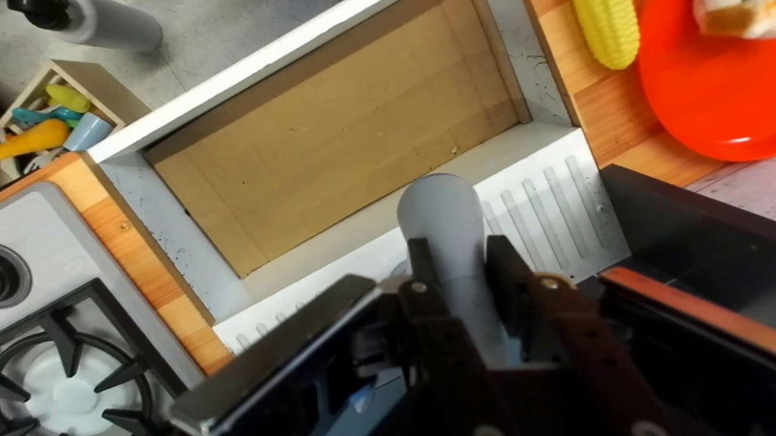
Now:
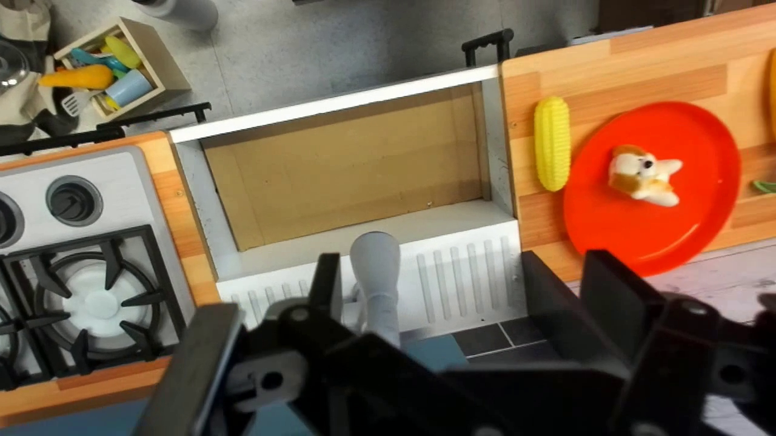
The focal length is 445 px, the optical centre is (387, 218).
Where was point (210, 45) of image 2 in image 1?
[163, 64]
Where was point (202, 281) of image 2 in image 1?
[195, 330]
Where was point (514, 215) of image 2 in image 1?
[574, 124]
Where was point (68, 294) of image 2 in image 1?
[25, 396]
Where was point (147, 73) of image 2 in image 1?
[101, 112]
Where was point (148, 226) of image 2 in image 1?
[96, 281]
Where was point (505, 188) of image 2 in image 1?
[550, 92]
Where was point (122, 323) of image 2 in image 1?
[106, 413]
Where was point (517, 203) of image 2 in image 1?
[574, 105]
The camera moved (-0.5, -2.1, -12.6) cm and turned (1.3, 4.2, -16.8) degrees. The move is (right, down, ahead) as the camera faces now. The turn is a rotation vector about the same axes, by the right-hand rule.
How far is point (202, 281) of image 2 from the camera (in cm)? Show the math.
In image 1: (195, 330)
Lens distortion: small
Corrected for the turn = (195, 330) rotated by (-1.3, -4.2, 16.8) degrees = (127, 277)
Parallax in x = 127 - 202 = -75 px
Pixels from centre = 127 - 387 = -260 px
Depth = (focal length * move right - pixels from centre * move ahead) / parallax = (445 * (-0.5) - (-260) * (-12.6)) / (-75) = (-222.5 - 3276) / (-75) = -3498.5 / (-75) = 46.6 cm
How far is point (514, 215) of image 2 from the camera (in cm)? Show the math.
In image 1: (574, 124)
Lens distortion: small
Corrected for the turn = (574, 124) rotated by (-1.3, -4.2, 16.8) degrees = (554, 188)
Parallax in x = 554 - 514 = 40 px
Pixels from centre = 554 - 387 = 167 px
Depth = (focal length * move right - pixels from centre * move ahead) / parallax = (445 * (-0.5) - 167 * (-12.6)) / 40 = (-222.5 - (-2104.2)) / 40 = 1881.7 / 40 = 47.0 cm
